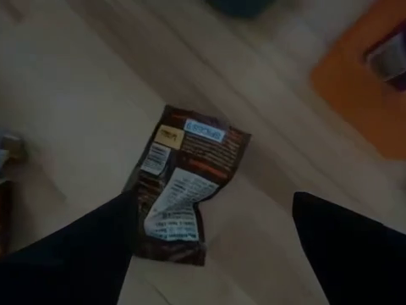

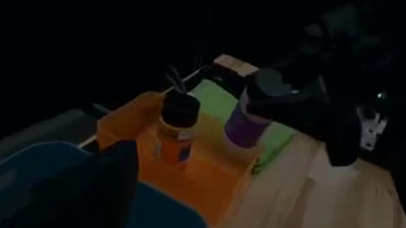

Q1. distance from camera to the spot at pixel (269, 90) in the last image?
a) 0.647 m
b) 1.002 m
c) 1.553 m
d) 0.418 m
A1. d) 0.418 m

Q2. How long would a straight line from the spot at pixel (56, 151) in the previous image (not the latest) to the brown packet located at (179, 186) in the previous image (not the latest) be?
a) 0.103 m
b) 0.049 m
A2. a) 0.103 m

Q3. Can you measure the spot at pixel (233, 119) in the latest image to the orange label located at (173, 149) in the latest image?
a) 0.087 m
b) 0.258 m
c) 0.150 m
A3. a) 0.087 m

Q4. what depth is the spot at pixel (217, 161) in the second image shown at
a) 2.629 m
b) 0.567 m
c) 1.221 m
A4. b) 0.567 m

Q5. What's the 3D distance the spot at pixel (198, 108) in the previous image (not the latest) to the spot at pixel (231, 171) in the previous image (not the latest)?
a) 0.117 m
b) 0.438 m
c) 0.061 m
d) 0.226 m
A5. c) 0.061 m

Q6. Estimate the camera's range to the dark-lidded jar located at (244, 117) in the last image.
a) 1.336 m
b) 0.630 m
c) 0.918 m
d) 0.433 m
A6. d) 0.433 m

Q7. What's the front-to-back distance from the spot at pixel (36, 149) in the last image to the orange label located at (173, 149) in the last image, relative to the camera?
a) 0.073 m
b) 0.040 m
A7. a) 0.073 m

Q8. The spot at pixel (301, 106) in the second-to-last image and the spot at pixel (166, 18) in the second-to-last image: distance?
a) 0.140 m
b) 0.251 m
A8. a) 0.140 m

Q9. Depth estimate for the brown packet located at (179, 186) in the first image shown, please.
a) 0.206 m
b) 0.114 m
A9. a) 0.206 m

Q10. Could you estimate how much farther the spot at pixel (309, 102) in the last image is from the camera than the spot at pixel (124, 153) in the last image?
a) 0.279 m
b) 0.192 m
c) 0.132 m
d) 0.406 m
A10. a) 0.279 m

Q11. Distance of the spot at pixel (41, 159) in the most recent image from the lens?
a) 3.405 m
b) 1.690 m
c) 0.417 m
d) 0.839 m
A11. c) 0.417 m

